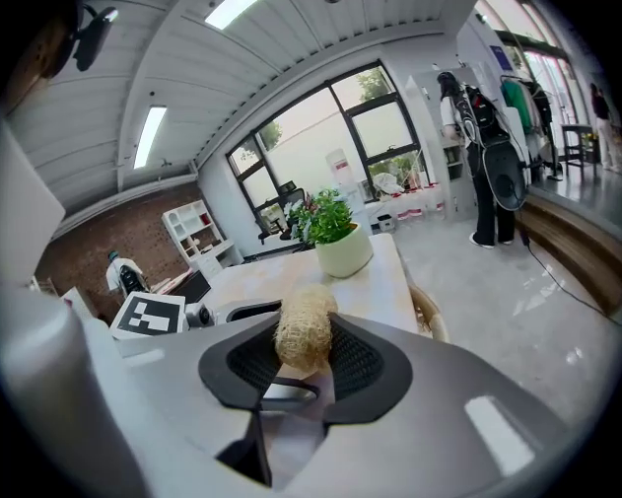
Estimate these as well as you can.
how much further is the point at (171, 237) than the point at (369, 120) from the cam
I need it in meters.
0.66
Tell me how far into the scene the point at (327, 170) sits, measured from the camera. I need it in meters.
2.34
Say the depth of the point at (418, 177). I need it in meters.
1.69
